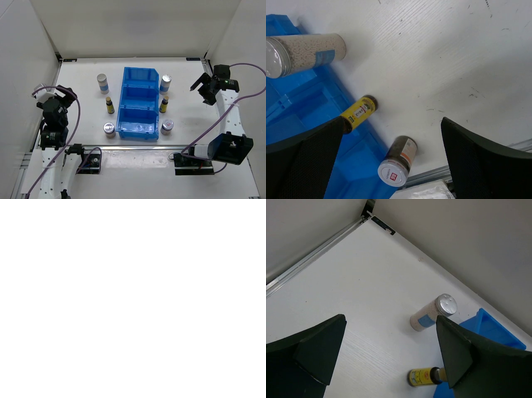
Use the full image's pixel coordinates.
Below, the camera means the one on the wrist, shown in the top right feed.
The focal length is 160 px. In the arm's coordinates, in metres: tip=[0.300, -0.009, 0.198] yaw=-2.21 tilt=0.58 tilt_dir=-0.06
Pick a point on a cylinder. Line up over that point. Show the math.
Cylinder: at (305, 52)
Spot straight below the gripper: (428, 74)
Offset right in the picture ≈ -0.180 m
Offset up in the picture ≈ 0.044 m
Picture right, in the arm's axes = (cos(yaw), sin(yaw)) = (cos(-2.21), sin(-2.21)) = (-0.597, -0.803)
Picture up, in the arm's axes = (-sin(yaw), cos(yaw)) = (0.803, -0.597)
Move = offset right * picture right + offset up * picture up = -0.180 * (-0.597, -0.803) + 0.044 * (0.803, -0.597) = (0.143, 0.118) m
Goal = tip + move = (0.300, -0.009) + (0.143, 0.118) = (0.443, 0.109) m
Length of the move = sqrt(0.143^2 + 0.118^2) = 0.185 m
Lined up before the move (within 0.02 m)? 0.185 >= 0.02, so no
